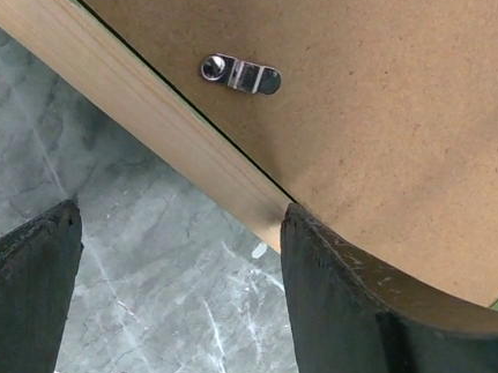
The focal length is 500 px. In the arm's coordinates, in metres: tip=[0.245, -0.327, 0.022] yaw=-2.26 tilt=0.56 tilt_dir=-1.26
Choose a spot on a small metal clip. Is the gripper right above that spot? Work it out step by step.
Small metal clip: at (245, 76)
Going straight down, the gripper lands at: (167, 192)
Offset right in the picture ~ 0.016 m
Offset up in the picture ~ 0.042 m
Picture right, in the arm's axes = (cos(yaw), sin(yaw)) = (cos(-2.26), sin(-2.26)) = (-0.636, -0.772)
Picture up, in the arm's axes = (-sin(yaw), cos(yaw)) = (0.772, -0.636)
Move = offset right * picture right + offset up * picture up = 0.016 * (-0.636, -0.772) + 0.042 * (0.772, -0.636) = (0.022, -0.039) m
Target = tip + move = (0.245, -0.327) + (0.022, -0.039) = (0.267, -0.366) m
Length of the move = sqrt(0.022**2 + (-0.039)**2) = 0.045 m
Lined up (within 0.02 m)? 0.045 >= 0.02, so no
